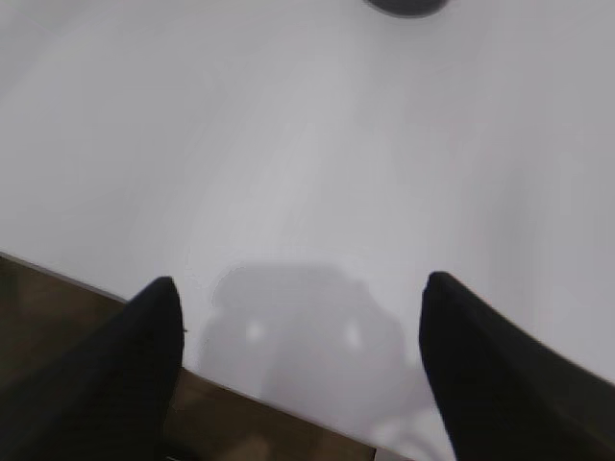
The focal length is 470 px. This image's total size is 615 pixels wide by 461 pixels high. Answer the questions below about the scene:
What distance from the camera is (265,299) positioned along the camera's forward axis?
0.28 m

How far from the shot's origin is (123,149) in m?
0.32

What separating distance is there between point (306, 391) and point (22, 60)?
307 millimetres

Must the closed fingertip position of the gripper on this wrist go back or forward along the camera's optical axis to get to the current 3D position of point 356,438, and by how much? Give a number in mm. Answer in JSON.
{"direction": "forward", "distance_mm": 124}

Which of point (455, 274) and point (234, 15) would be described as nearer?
point (455, 274)

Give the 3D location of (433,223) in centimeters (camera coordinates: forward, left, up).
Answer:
(30.4, -8.0, -0.6)

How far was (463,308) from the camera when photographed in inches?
3.85

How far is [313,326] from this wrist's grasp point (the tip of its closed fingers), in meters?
0.15

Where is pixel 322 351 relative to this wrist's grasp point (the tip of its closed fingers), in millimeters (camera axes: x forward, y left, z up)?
(143, -8, -52)

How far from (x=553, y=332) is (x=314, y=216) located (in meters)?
0.16

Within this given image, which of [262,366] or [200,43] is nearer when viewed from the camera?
[262,366]

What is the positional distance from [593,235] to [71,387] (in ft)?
1.05

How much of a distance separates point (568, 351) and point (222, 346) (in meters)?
0.20

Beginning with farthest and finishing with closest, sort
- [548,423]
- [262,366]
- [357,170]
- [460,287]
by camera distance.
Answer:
[357,170] > [262,366] > [460,287] > [548,423]

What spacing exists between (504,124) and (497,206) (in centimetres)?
7.0

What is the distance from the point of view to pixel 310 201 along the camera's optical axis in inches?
12.08

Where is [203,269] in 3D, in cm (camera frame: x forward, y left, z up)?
(28.1, 6.3, -3.3)

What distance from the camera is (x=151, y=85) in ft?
1.12

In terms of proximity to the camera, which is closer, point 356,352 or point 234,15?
point 356,352

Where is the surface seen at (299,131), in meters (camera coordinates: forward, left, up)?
(0.332, 0.007, 0.058)

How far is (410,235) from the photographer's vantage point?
0.30 meters

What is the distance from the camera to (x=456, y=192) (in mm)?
316

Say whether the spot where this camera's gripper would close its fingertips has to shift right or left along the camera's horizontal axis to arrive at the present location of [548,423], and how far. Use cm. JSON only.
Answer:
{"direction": "right", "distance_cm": 3.3}

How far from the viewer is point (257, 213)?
0.30 metres

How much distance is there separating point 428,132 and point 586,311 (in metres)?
0.15

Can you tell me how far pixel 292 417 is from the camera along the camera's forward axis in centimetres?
24.6

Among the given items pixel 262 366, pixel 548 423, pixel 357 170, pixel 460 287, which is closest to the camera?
pixel 548 423
